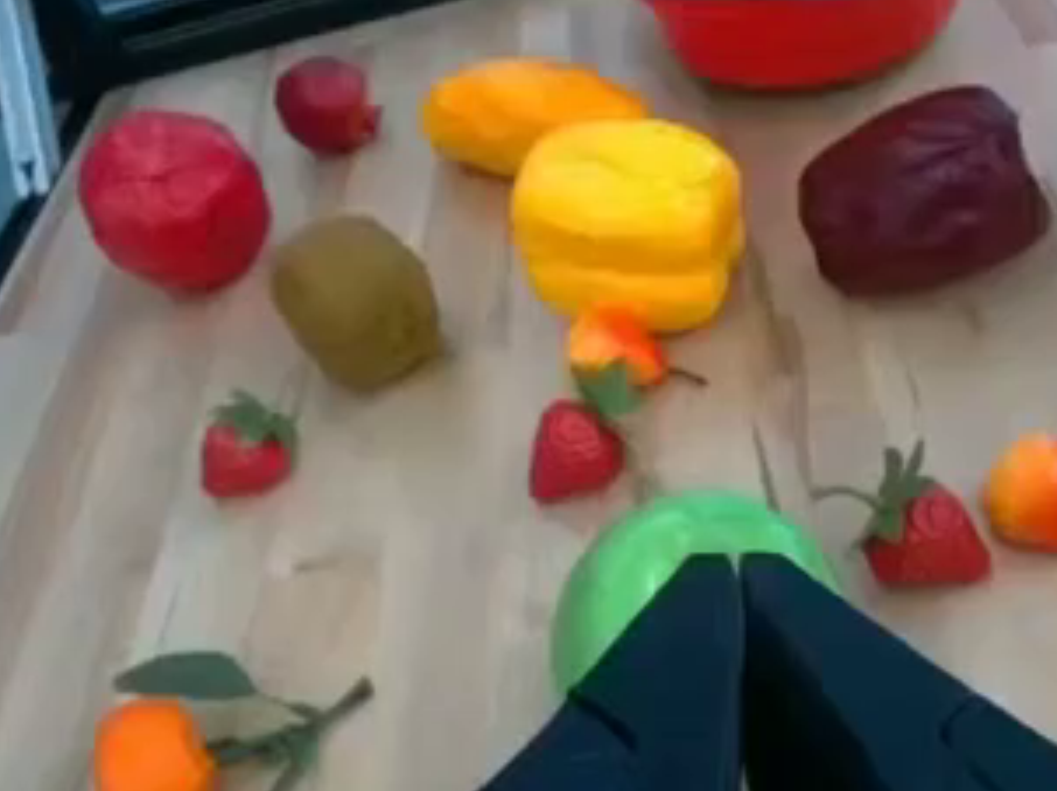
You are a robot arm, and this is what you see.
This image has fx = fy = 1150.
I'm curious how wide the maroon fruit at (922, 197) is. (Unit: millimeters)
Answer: 76 millimeters.
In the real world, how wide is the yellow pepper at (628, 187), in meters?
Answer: 0.082 meters.
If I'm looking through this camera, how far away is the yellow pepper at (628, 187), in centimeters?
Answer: 40.1 centimeters.
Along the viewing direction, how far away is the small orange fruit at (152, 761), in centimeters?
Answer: 30.8 centimeters.
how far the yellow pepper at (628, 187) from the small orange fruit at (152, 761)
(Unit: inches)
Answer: 9.2 inches.
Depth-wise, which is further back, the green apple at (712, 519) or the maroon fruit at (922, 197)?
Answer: The maroon fruit.
